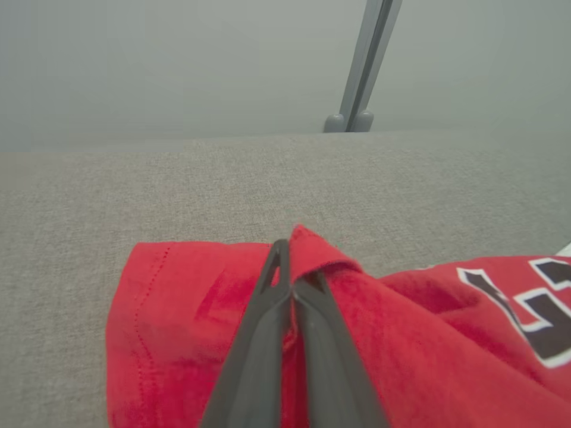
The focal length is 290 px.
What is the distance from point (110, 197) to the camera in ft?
0.644

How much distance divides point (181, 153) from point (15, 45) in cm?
35.4

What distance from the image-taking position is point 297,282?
0.084 m

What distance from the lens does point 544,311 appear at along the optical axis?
10.6 cm

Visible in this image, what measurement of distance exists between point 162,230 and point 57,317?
2.58 inches

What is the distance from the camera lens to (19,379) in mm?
114

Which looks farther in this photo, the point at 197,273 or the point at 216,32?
the point at 216,32

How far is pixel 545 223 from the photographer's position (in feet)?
0.720

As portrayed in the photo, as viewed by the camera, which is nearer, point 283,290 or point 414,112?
point 283,290

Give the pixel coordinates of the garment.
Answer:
(452, 356)

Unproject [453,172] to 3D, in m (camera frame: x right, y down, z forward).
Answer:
(0.153, -0.038, 0.260)

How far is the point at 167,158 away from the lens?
0.237 meters

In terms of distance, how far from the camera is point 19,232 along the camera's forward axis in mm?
169

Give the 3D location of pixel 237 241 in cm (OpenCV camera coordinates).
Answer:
(-2.8, 1.6, 17.4)

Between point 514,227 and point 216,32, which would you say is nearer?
point 514,227

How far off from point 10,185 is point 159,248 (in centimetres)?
14.8

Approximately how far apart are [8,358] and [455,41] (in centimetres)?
72.8

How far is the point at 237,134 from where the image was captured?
1.852 feet
